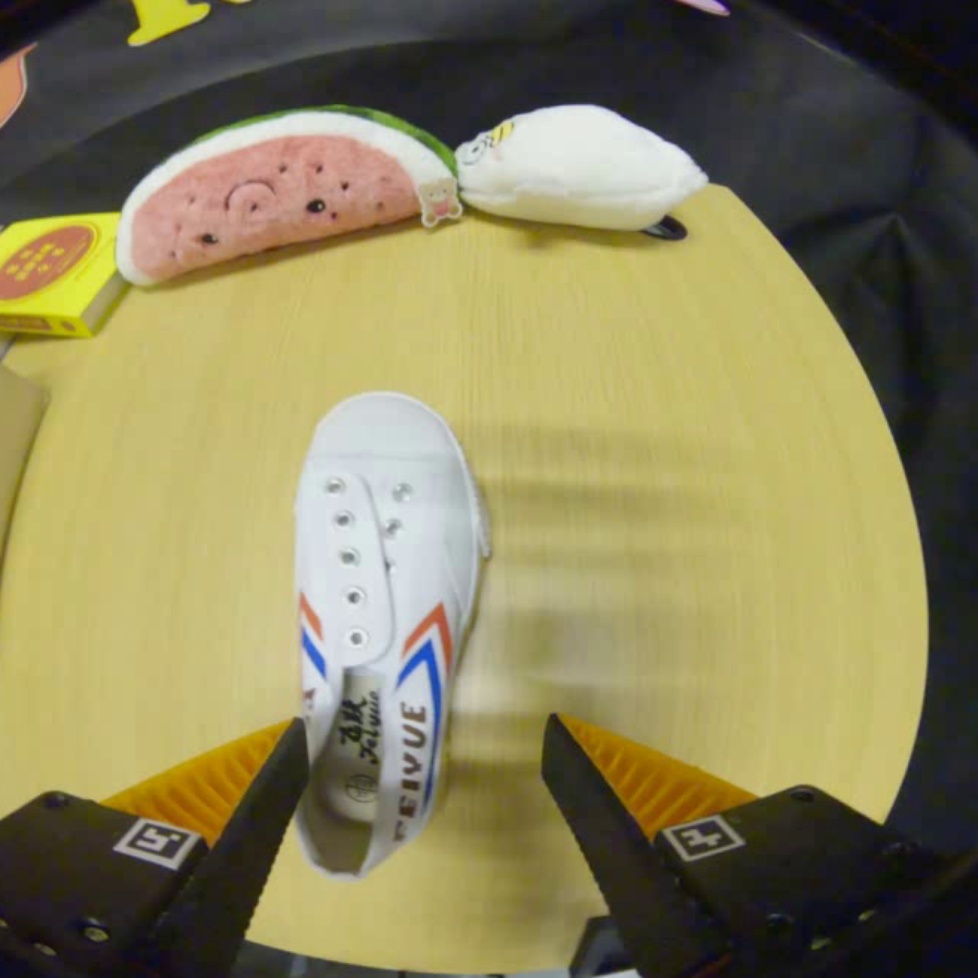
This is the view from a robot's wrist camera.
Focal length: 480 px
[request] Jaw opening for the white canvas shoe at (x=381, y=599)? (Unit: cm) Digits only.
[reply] 6.9
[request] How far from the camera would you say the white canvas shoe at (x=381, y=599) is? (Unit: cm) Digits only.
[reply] 18.4
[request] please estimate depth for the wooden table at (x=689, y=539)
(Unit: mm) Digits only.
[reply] 217
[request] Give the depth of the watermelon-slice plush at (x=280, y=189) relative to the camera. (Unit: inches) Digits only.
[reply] 10.2
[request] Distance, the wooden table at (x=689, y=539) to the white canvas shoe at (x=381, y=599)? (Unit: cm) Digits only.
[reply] 15.4
